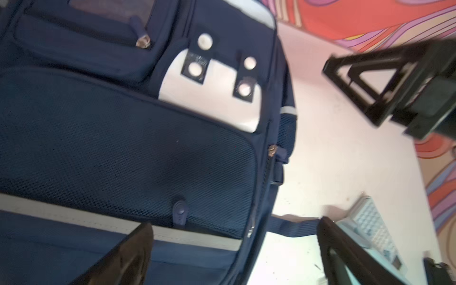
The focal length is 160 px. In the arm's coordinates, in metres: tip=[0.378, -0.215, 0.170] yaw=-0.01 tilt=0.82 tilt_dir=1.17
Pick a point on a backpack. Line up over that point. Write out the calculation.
Backpack: at (123, 148)
Going straight down, the gripper lands at: (204, 215)
Error right in the picture ≈ -0.074 m
Error up in the picture ≈ 0.054 m
Picture right, in the arm's axes = (cos(yaw), sin(yaw)) = (cos(-0.01), sin(-0.01)) = (1.000, -0.010)
Picture up, in the arm's axes = (-sin(yaw), cos(yaw)) = (0.010, 1.000)
Move = error right · picture right + error up · picture up = -0.074 · (1.000, -0.010) + 0.054 · (0.010, 1.000) = (-0.073, 0.055) m
Target = tip + move = (0.378, -0.215) + (-0.073, 0.055) = (0.305, -0.160) m
Length of the move = √((-0.073)² + 0.055²) = 0.091 m
Already lined up (within 0.02 m)? 0.091 ≥ 0.02, so no
